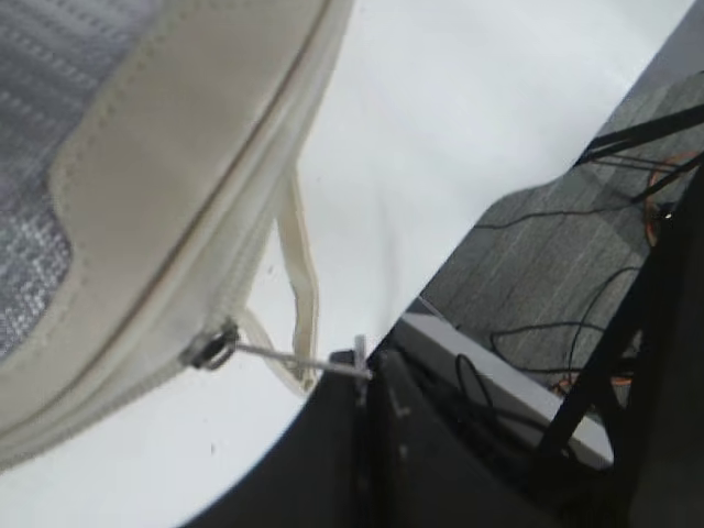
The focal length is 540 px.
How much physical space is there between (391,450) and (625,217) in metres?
1.33

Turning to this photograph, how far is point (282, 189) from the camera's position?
0.867 ft

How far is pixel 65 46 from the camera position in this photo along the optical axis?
0.764 ft

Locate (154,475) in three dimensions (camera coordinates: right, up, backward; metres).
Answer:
(-0.087, -0.102, -0.241)

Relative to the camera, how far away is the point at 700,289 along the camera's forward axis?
0.34 m

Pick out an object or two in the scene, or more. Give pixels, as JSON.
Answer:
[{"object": "zipper", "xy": [209, 348]}]

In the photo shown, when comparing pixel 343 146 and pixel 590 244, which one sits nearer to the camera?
pixel 343 146

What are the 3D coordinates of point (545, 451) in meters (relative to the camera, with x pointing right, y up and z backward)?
(0.165, -0.176, -0.467)

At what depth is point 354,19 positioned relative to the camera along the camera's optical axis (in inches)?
11.26

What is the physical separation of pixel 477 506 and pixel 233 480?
0.698ft

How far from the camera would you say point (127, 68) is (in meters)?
0.23

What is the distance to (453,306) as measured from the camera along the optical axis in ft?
3.62

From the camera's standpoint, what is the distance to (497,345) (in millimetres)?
1131

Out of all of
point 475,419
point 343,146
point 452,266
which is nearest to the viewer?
point 343,146

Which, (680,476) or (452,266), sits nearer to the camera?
(680,476)

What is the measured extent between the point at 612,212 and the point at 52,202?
1.25 m

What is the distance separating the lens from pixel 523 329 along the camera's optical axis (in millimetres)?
1152

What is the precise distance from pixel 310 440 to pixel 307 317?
186 mm
